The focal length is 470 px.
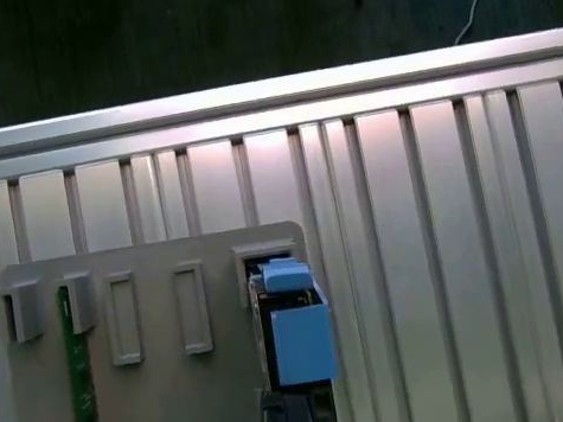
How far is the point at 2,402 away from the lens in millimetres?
304

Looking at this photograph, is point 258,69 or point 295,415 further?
point 258,69

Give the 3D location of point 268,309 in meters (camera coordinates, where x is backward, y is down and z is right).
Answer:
(-0.166, 0.035, -0.005)

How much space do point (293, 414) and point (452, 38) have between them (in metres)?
1.239

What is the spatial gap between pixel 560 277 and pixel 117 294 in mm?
303

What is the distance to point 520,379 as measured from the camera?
33.1cm

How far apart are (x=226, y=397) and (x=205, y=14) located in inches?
41.35

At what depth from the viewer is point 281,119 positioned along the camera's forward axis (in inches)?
12.94

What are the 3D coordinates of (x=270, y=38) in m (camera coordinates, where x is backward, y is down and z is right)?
(-1.157, -0.426, -0.027)

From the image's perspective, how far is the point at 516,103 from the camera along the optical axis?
1.139 feet

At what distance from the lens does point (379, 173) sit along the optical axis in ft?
1.090

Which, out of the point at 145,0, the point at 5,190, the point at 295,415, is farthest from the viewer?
the point at 145,0

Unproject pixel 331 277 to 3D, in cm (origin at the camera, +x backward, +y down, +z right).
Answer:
(-32.6, 4.6, 3.4)

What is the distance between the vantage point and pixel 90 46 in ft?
3.681

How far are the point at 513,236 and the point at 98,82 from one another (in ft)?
3.419

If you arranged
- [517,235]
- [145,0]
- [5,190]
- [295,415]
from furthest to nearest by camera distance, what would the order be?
[145,0], [517,235], [5,190], [295,415]

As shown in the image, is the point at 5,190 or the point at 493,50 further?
the point at 493,50

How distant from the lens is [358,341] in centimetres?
32.5

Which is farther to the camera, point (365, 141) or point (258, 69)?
point (258, 69)

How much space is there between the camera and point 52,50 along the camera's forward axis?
111.5 centimetres

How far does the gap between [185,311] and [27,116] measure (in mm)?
1014

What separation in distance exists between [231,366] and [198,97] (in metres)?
0.185

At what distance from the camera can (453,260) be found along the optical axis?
0.332 meters
